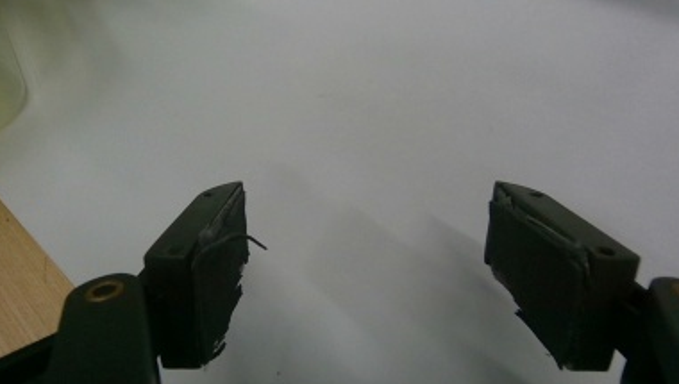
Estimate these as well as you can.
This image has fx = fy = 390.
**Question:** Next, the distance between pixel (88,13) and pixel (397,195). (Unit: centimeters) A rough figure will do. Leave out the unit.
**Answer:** 19

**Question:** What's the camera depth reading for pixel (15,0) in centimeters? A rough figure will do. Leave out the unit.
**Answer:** 21

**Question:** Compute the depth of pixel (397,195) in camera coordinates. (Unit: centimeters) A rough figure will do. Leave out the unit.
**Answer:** 13

